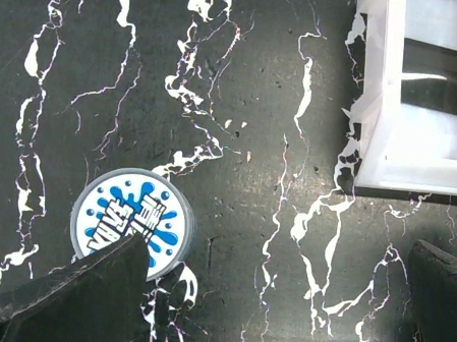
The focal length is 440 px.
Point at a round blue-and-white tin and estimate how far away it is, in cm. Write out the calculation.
Pixel: (131, 202)
Edge pixels: (77, 202), (191, 238)
Apparent span = √((191 − 77)² + (238 − 202)²) = 120 px
Physical span ≈ 6.5 cm
Distance = focal length × physical span / apparent span = 440 × 6.5 / 120 = 23.8 cm
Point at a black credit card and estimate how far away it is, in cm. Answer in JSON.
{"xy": [440, 69], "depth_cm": 34.9}
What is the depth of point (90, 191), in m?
0.240
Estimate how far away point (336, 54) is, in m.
0.343
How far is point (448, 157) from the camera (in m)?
0.343
